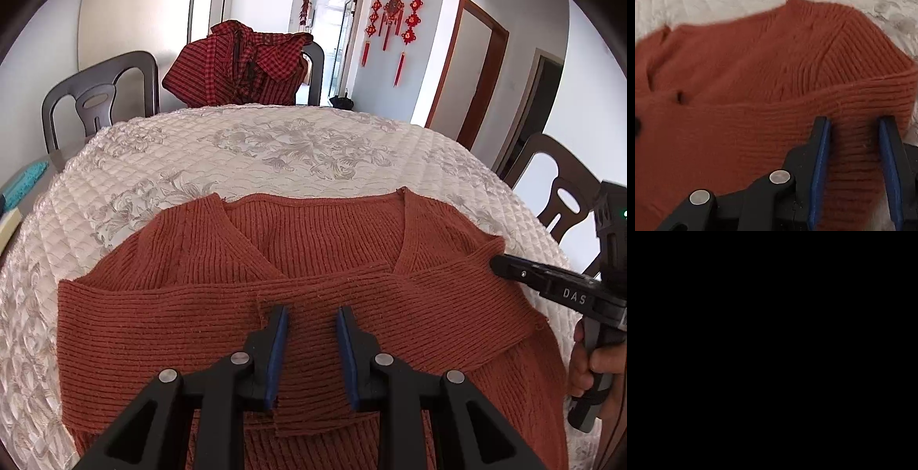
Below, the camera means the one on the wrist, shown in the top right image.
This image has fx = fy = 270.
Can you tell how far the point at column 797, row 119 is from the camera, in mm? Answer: 130 mm
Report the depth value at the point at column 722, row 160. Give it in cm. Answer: 14.6 cm
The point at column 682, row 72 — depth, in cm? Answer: 21.1 cm
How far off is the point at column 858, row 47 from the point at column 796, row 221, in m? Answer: 0.097 m
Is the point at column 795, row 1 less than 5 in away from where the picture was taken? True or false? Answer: false
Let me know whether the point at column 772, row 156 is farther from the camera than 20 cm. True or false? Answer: false
